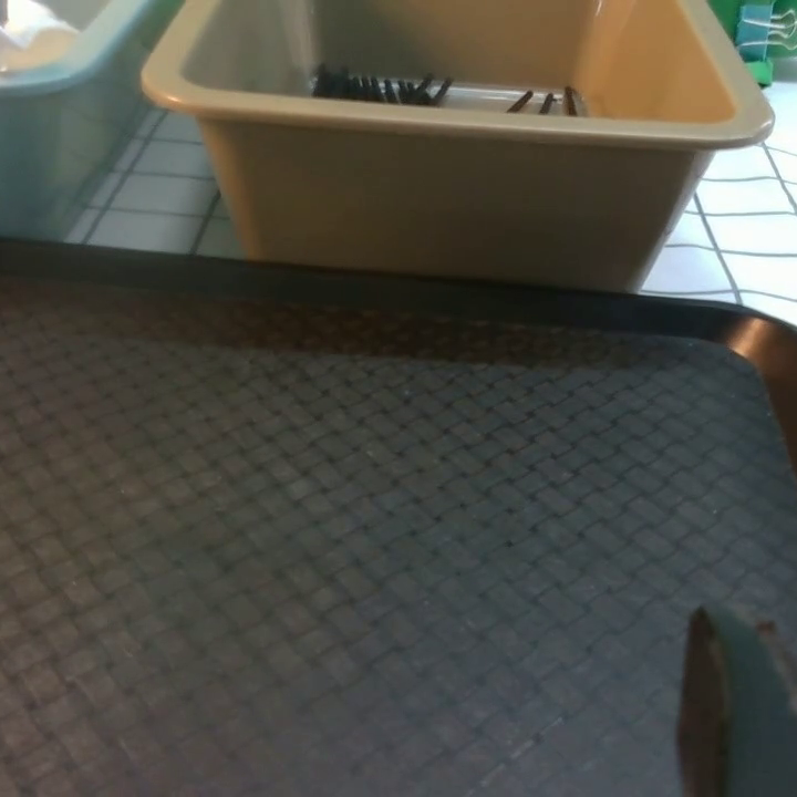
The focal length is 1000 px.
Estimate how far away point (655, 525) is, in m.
0.329
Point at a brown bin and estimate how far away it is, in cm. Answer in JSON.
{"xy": [445, 188], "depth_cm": 38.5}
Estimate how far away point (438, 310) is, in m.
0.417
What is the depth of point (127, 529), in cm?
31.3
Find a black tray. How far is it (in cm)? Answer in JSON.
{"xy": [257, 510], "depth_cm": 32.2}
